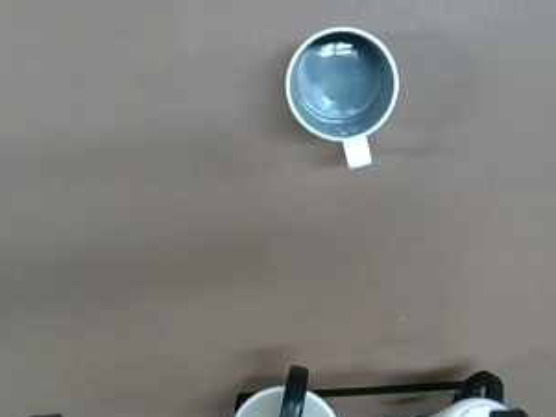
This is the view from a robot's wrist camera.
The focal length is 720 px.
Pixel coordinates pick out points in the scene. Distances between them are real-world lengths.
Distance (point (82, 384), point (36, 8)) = 0.345 meters
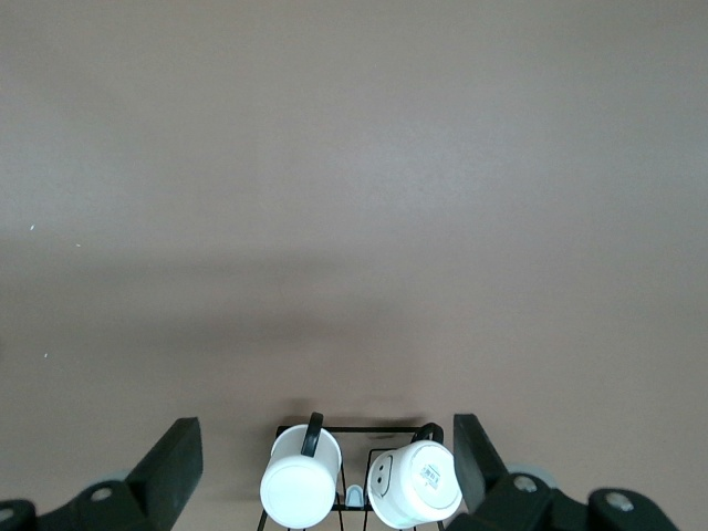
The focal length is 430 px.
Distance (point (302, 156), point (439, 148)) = 0.186 meters
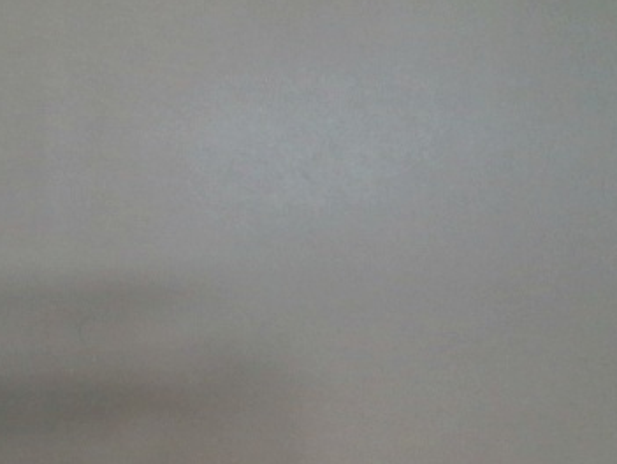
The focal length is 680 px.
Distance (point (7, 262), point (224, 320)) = 0.195 meters
